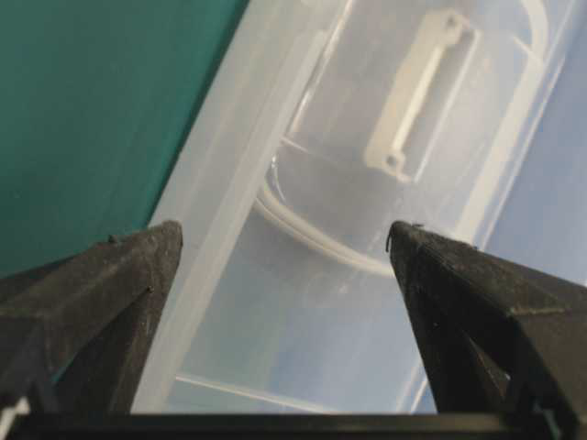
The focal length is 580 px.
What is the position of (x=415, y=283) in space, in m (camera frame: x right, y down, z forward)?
(0.033, 0.017, 0.145)

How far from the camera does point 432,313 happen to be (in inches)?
5.47

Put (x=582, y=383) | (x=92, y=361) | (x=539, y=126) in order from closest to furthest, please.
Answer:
1. (x=582, y=383)
2. (x=92, y=361)
3. (x=539, y=126)

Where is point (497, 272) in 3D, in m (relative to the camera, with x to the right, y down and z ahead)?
(0.042, 0.011, 0.115)

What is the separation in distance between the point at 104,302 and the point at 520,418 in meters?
0.076

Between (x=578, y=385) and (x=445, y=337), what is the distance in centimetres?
5.0

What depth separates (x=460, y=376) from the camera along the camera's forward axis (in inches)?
4.97

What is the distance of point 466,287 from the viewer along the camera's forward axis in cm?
11.1

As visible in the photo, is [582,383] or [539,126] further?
[539,126]

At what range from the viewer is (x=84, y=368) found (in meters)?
0.130

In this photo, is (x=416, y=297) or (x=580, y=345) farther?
(x=416, y=297)

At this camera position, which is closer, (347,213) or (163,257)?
(163,257)

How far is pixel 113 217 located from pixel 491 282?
12.6 centimetres

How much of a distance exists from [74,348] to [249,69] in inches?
4.81

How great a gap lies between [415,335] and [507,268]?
35mm

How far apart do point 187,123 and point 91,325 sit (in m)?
0.103

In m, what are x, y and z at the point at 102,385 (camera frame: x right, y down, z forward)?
(-0.039, 0.037, 0.126)

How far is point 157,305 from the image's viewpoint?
147 millimetres

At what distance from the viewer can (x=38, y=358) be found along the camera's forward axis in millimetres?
91

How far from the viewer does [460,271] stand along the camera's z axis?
0.382 feet

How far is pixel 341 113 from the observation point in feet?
0.750

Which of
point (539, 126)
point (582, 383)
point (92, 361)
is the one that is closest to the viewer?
point (582, 383)

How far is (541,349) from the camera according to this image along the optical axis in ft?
0.287
